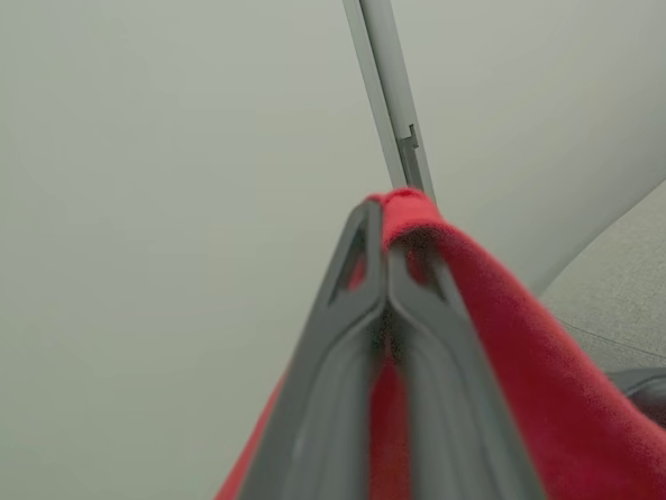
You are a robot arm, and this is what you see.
depth to the surface at column 131, row 229 - 21.4 inches
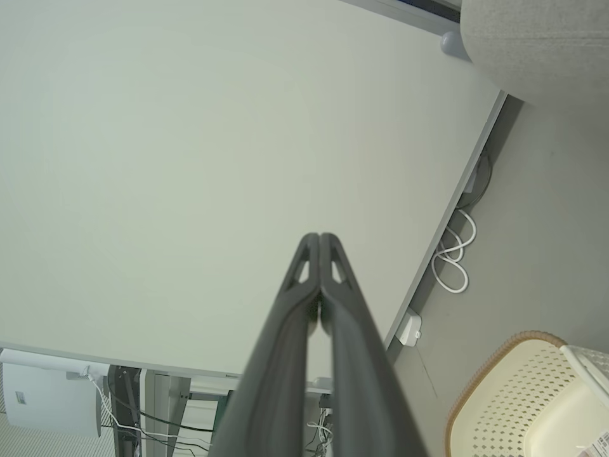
depth to the surface at column 542, row 35 - 8.4 inches
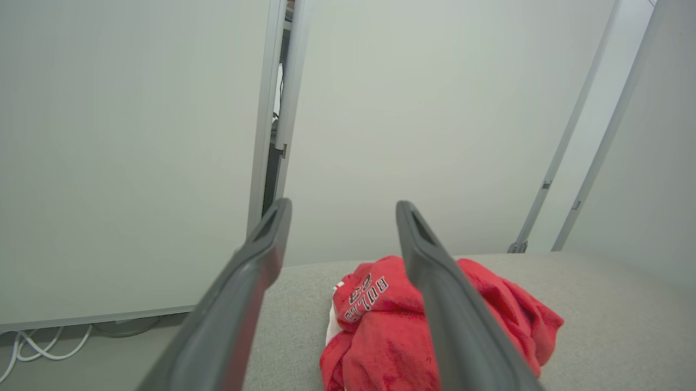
depth to the surface at column 362, row 216 - 30.1 inches
